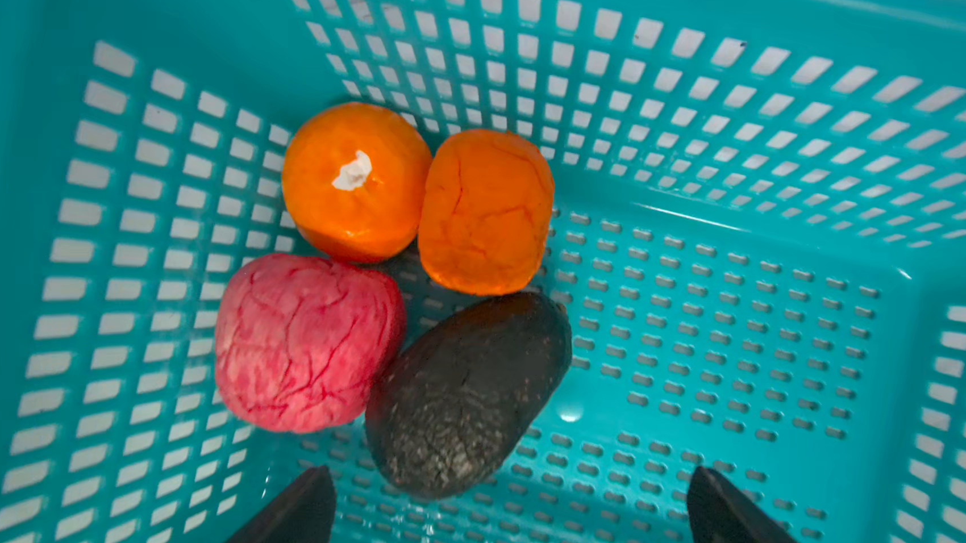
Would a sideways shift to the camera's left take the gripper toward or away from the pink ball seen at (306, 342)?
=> toward
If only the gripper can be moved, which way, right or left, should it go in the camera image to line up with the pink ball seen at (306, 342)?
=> left
